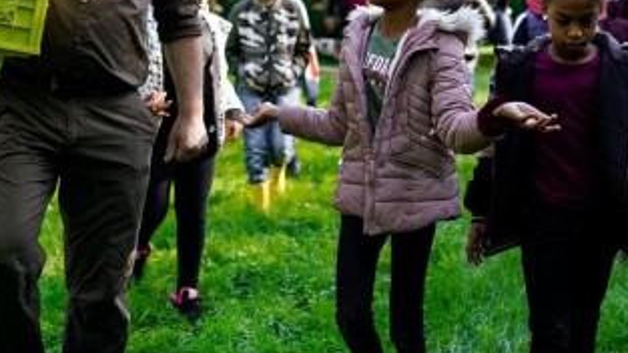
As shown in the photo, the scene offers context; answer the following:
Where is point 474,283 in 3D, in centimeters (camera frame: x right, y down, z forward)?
(86, 57, 663)

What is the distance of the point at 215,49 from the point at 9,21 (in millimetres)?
2830

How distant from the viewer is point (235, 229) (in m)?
8.03

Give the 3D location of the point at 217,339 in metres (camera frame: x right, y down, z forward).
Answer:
(-0.47, 0.79, 5.81)

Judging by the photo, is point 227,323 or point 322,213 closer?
point 227,323

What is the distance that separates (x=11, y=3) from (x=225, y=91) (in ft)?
9.24

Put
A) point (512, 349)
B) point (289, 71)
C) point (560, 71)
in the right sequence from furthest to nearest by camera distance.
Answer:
1. point (289, 71)
2. point (512, 349)
3. point (560, 71)

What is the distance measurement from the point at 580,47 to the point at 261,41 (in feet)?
15.1

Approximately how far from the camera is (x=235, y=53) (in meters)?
8.43

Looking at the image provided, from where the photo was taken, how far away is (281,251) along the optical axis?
24.6ft

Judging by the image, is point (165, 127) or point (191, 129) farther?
point (165, 127)

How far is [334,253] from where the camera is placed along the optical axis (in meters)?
7.46

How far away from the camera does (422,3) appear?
14.2ft

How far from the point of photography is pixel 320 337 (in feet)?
19.4

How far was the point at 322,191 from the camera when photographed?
30.8 ft

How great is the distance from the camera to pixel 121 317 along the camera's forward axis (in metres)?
4.39

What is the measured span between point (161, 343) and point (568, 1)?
277 cm

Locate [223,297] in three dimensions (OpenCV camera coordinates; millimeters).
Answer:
(-501, 667, 6624)

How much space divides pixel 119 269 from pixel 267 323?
193cm

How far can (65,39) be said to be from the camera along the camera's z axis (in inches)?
155

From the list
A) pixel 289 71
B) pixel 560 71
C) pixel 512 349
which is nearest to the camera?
pixel 560 71

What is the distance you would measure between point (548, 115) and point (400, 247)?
0.74 meters

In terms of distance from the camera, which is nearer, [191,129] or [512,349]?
[191,129]
